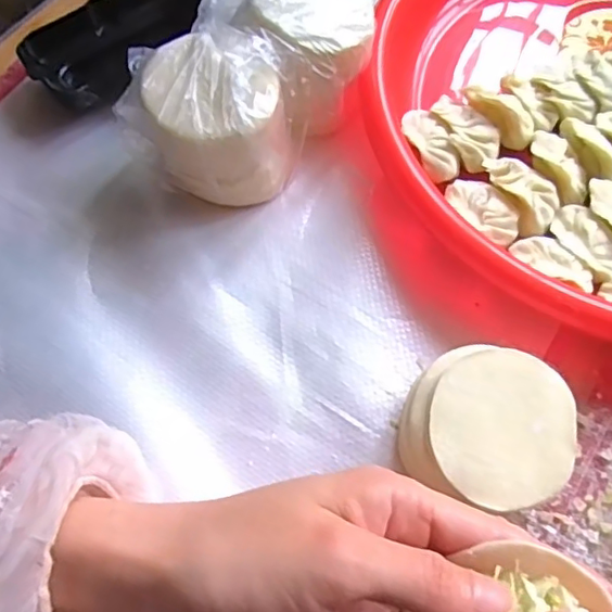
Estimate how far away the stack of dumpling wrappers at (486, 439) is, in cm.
25.4
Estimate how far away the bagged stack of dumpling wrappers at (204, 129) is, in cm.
30.4
